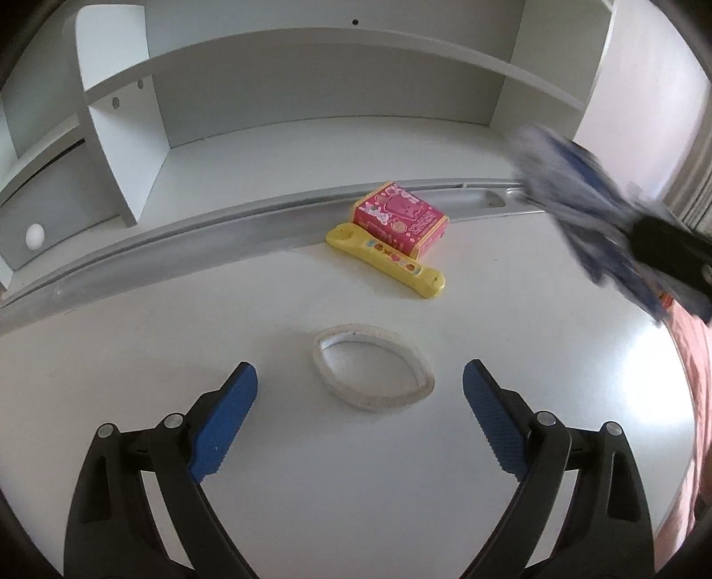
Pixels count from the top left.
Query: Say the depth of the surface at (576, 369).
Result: 0.132m
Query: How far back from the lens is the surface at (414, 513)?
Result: 0.088m
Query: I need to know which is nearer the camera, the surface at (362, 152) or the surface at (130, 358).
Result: The surface at (130, 358)
